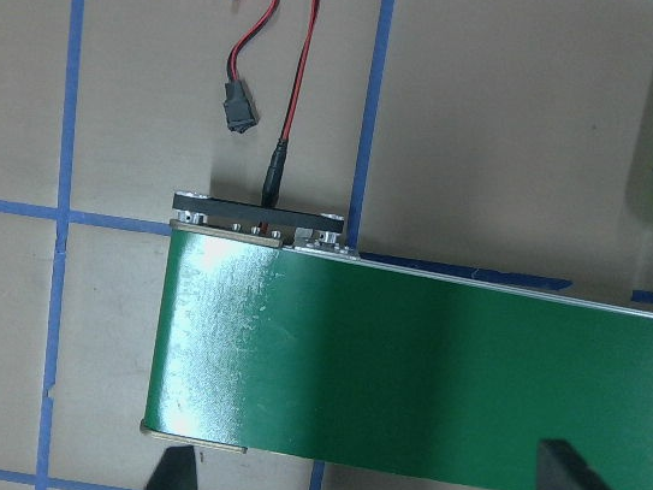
The estimated depth of the point at [57, 402] from the camera is 0.48 m.
The point at [640, 258] has a depth from the camera of 0.46 m.
The point at [34, 146] has a depth from the camera of 0.45 m.
Relative to the camera, the point at [408, 104] sits at a depth of 0.45 m.
From the lens, the point at [630, 169] is about 0.46 m away.
Judging by eye, the point at [49, 41] is 0.44 m from the camera.
